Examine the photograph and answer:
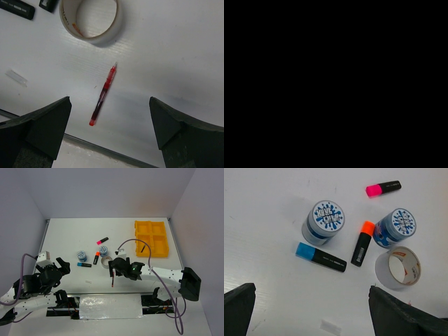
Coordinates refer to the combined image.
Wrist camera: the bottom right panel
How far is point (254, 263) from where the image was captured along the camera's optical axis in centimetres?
36.8

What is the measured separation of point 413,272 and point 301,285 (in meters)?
0.249

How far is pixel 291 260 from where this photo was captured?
1.301ft

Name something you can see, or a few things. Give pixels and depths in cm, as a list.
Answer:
- stubby blue-capped highlighter (321, 257): 40.7 cm

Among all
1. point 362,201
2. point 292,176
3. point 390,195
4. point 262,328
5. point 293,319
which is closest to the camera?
point 262,328

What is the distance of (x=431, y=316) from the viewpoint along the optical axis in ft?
0.303

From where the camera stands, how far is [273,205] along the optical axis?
417 millimetres

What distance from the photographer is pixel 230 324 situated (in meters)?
0.104

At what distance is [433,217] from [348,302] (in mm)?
348

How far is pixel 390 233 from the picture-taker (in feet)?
1.450

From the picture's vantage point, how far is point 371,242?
0.484 meters

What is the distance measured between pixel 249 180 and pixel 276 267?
0.184 m

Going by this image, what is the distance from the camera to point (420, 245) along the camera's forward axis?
1.771 ft

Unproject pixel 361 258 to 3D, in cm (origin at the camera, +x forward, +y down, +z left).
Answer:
(44.6, 1.5, -5.3)

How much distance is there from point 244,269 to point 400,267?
1.112 ft

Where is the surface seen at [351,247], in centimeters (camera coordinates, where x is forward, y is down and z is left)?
(46.0, -0.9, -3.4)

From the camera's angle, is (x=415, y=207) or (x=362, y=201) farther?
(x=415, y=207)

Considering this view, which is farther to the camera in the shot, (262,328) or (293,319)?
(293,319)
